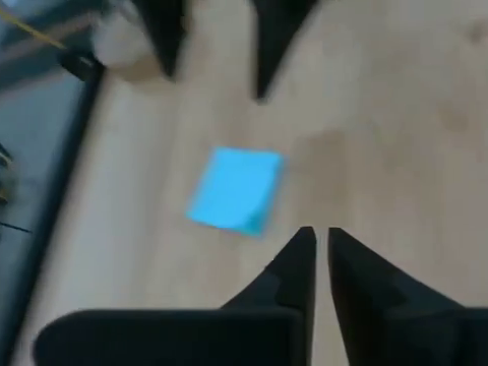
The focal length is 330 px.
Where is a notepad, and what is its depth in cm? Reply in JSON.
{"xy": [232, 201], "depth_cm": 28.9}
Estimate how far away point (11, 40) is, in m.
3.156
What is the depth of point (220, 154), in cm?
31.9
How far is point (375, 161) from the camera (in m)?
0.259
